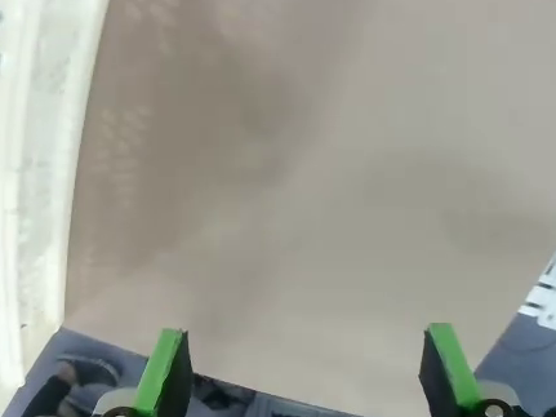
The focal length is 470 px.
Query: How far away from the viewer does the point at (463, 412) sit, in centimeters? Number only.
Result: 9.4
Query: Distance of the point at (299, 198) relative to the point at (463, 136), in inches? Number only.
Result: 4.6
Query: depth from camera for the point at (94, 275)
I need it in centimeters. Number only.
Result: 36.2
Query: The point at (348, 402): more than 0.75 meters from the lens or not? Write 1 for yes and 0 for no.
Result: 0
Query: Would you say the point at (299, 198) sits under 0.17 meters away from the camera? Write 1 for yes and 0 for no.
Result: 0
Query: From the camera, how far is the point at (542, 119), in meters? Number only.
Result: 0.274
